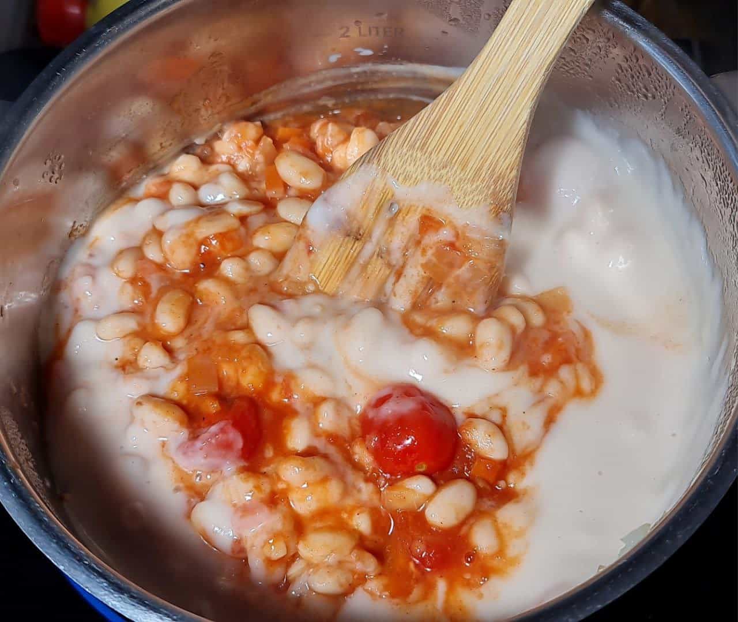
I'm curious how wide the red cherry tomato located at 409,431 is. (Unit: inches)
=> I'd say 0.9in.
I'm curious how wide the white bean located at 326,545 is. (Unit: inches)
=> I'd say 0.3in.
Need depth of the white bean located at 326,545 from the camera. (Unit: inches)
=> It's about 12.3in away.
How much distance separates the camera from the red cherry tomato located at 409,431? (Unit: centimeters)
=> That's 32.0cm.
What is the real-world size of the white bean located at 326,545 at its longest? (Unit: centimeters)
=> 1.6cm end to end.
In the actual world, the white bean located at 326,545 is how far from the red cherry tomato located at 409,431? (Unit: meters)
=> I get 0.036m.
